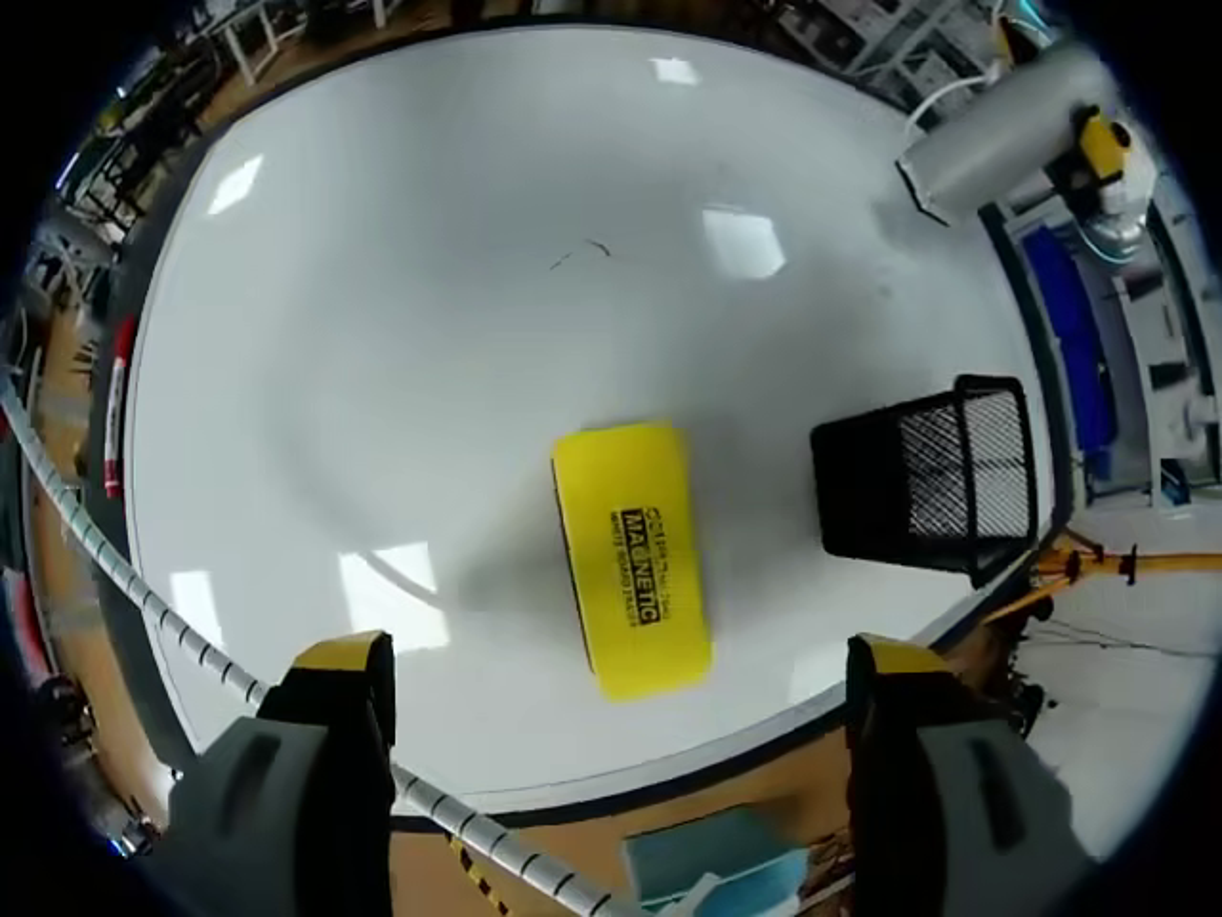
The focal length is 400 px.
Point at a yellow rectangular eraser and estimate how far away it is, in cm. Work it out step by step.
Position in the image: (621, 476)
Edges: (571, 570), (696, 552)
Size in the image = √((696 − 571)² + (570 − 552)²) = 126 px
Physical size ≈ 4.8 cm
Depth = focal length × physical size / size in the image = 400 × 4.8 / 126 = 15.2 cm
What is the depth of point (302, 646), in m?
0.141
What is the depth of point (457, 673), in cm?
15.6
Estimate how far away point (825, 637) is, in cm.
19.1
